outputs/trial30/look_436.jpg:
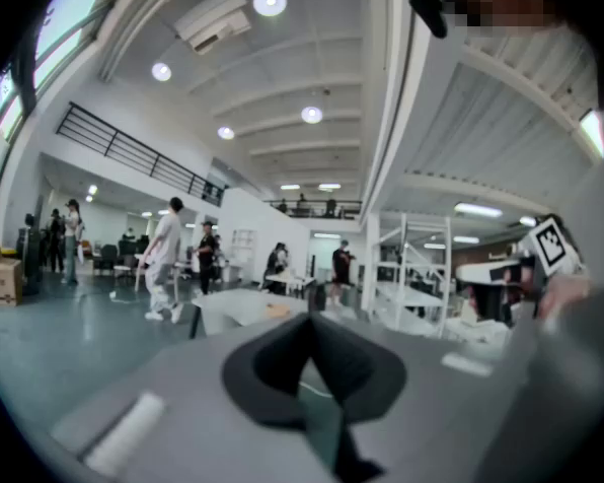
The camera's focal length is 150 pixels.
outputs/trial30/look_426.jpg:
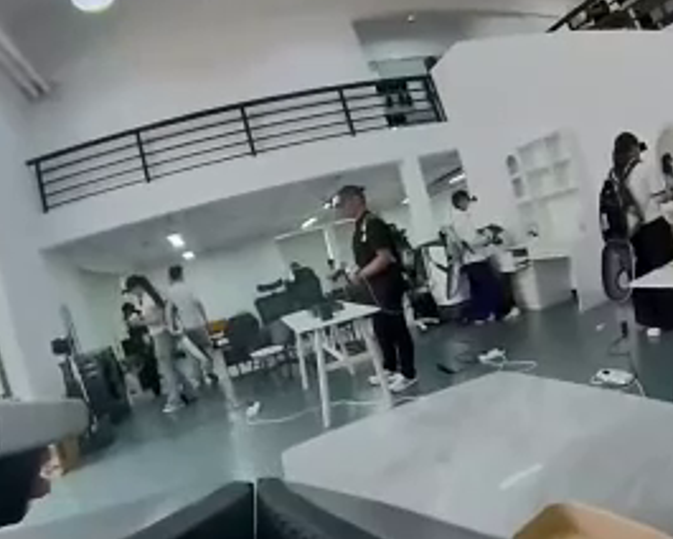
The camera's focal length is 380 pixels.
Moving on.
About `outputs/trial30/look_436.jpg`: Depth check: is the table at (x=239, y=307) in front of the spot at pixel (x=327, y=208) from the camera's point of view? yes
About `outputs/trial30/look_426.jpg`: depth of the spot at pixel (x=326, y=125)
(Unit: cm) 529 centimeters
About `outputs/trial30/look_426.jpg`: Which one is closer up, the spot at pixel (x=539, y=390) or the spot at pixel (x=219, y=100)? the spot at pixel (x=539, y=390)
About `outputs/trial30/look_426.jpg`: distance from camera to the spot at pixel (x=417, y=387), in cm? 293 centimeters
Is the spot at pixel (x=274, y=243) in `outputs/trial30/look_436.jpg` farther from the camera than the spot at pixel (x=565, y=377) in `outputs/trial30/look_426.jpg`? yes
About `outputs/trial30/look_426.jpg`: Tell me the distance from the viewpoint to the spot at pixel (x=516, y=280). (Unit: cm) 438 centimeters
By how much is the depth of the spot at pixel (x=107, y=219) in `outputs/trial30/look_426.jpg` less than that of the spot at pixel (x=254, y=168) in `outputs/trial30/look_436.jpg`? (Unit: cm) 354 centimeters
